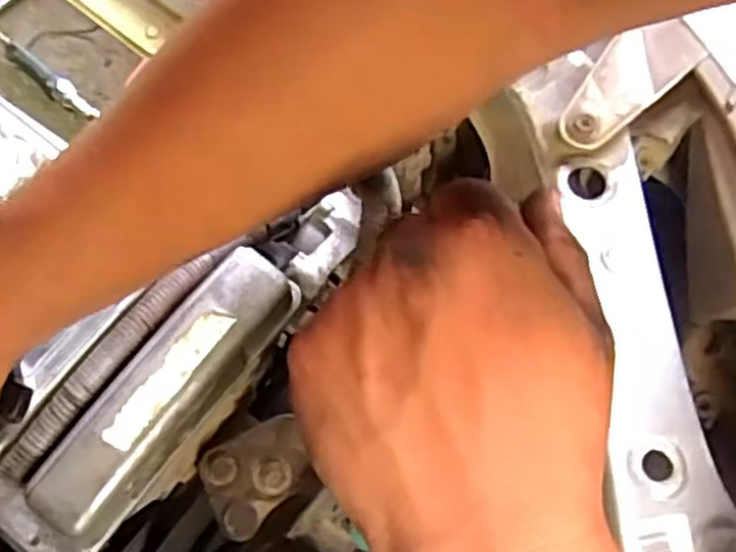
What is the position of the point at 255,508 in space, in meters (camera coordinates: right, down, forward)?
(-0.071, 0.145, 0.498)

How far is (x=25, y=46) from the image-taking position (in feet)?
4.663

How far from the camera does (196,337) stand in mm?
399

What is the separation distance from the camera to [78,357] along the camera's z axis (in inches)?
15.66

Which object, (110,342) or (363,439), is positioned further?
(110,342)

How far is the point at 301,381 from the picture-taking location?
0.262 meters

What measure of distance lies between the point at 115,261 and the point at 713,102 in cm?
31.4

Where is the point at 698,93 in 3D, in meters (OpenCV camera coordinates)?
(0.173, -0.097, 0.437)

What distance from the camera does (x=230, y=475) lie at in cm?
50.3

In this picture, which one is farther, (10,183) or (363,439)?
(10,183)

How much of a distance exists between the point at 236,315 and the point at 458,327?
0.640ft

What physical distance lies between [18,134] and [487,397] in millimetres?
329

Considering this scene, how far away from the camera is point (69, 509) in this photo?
372 mm

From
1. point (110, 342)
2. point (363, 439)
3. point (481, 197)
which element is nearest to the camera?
point (363, 439)

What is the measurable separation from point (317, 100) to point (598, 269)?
16.7cm

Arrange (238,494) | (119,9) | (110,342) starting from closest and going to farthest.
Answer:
(110,342), (238,494), (119,9)

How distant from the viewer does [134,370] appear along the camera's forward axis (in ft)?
1.288

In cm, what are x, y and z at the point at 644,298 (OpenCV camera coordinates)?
(12.2, 1.0, 36.8)

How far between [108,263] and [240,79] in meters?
0.088

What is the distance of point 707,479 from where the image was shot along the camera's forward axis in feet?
1.137

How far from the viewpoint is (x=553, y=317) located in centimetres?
24.3

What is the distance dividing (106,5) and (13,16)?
0.581m

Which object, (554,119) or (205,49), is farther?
(554,119)
